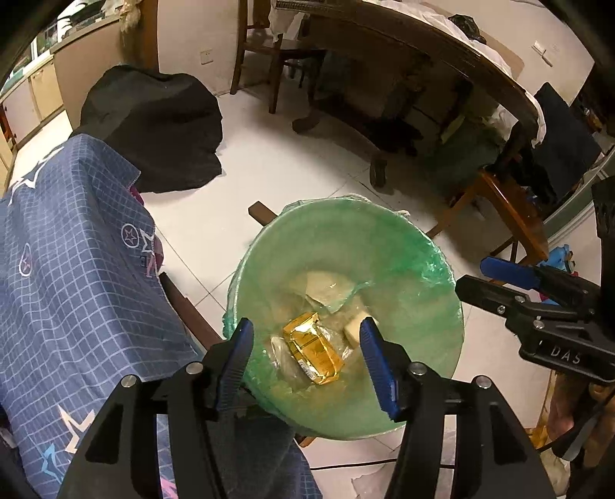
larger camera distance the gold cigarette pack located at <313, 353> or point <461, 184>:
Point <461, 184>
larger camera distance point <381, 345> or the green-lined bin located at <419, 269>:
The green-lined bin located at <419, 269>
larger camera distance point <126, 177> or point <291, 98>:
Point <291, 98>
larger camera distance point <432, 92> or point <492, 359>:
Point <432, 92>
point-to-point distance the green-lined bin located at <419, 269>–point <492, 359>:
91.8 cm
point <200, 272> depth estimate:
67.1 cm
